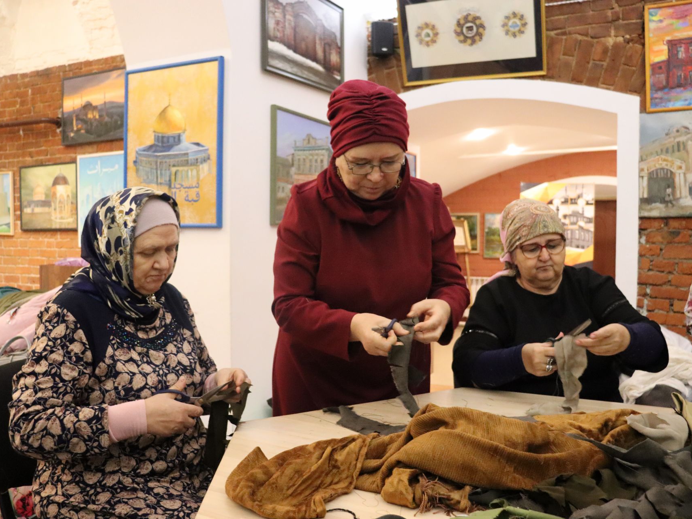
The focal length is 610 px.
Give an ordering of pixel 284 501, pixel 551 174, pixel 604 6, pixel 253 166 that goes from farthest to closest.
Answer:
pixel 551 174 → pixel 604 6 → pixel 253 166 → pixel 284 501

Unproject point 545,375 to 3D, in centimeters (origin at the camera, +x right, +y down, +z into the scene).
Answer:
(61, 36, 189)

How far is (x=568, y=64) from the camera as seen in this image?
15.0 ft

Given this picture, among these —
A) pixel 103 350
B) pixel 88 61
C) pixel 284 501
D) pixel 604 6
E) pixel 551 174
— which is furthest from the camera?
pixel 551 174

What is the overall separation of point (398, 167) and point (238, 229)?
79.6 inches

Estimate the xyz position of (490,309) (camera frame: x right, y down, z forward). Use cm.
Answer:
(51, 17, 215)

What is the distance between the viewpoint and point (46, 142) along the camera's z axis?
6571 millimetres

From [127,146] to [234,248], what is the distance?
3.26ft

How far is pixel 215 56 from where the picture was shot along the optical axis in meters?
3.52

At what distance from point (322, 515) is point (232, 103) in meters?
2.85

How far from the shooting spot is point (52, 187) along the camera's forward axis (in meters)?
6.49

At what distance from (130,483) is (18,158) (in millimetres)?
6361

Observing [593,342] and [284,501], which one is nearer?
[284,501]

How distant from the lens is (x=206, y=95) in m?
3.55

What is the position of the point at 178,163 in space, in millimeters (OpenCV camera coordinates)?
(-999, -575, 3649)

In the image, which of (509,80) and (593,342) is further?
(509,80)

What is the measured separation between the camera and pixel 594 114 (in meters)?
4.65

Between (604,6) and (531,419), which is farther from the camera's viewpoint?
(604,6)

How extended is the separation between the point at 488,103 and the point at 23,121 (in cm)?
486

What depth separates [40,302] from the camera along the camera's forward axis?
3.41 metres

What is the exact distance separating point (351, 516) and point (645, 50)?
168 inches

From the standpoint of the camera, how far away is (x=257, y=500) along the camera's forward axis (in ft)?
3.84

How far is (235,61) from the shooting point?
3.54 meters
